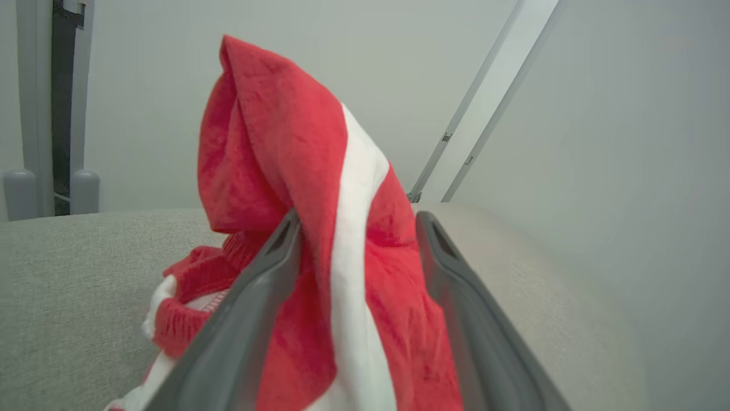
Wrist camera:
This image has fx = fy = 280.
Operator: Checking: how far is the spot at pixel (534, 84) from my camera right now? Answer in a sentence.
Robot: The spot at pixel (534, 84) is at a depth of 85.5 cm.
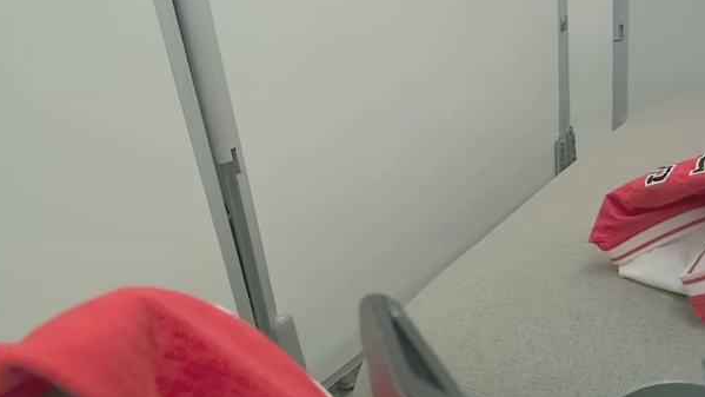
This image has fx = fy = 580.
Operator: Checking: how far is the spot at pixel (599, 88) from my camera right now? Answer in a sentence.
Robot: The spot at pixel (599, 88) is at a depth of 164.0 cm.
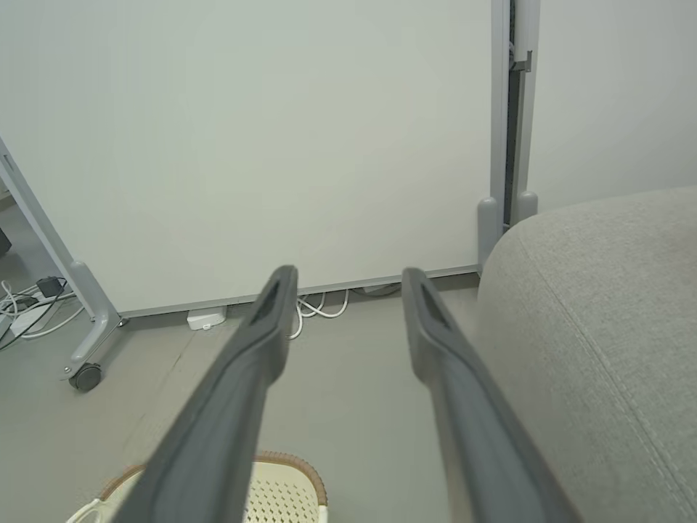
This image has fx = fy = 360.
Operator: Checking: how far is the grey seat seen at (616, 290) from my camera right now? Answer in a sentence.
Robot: The grey seat seen at (616, 290) is at a depth of 28.3 cm.
